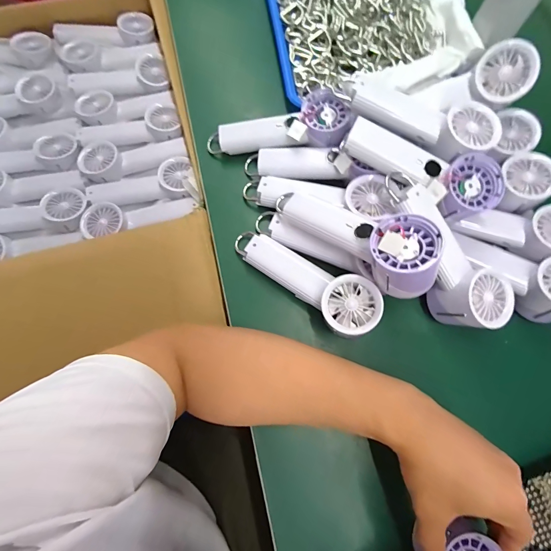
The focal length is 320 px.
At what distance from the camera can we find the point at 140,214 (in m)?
0.489

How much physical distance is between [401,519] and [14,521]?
33.7 centimetres

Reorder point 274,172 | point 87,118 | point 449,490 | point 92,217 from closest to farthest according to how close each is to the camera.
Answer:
point 449,490
point 274,172
point 92,217
point 87,118

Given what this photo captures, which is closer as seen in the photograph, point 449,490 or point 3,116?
point 449,490

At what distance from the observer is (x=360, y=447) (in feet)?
1.161

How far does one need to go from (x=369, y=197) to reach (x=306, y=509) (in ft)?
1.173

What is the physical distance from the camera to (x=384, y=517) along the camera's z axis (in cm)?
32.8

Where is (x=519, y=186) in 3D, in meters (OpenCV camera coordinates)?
(0.297, -0.108, 0.384)

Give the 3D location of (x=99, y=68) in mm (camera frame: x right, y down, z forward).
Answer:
(-313, -367, 561)

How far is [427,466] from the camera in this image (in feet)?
0.844

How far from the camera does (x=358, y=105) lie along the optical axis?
1.248 ft

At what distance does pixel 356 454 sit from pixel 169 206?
426 millimetres

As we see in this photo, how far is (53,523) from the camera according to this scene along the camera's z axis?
16.3 cm

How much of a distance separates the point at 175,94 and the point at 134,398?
1.538 ft

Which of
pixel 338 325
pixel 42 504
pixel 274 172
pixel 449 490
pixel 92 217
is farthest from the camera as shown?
pixel 92 217

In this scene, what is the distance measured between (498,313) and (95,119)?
2.126 feet

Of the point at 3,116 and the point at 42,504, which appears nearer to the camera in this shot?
the point at 42,504

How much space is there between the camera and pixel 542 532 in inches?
12.76

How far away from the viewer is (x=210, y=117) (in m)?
0.486

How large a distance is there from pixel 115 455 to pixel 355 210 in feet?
1.066

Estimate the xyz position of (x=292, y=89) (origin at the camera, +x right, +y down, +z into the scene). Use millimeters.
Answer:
(25, -273, 464)

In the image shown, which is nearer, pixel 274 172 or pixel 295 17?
pixel 274 172

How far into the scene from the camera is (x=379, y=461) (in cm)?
35.3
